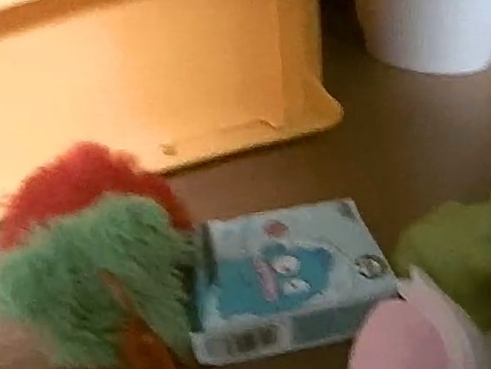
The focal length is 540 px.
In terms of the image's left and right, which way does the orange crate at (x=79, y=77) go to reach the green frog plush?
right
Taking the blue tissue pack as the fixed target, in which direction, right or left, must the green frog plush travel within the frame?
left
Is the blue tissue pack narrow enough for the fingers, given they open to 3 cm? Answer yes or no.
no
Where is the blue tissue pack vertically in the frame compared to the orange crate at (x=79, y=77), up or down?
down
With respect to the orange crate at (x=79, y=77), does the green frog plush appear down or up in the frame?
down
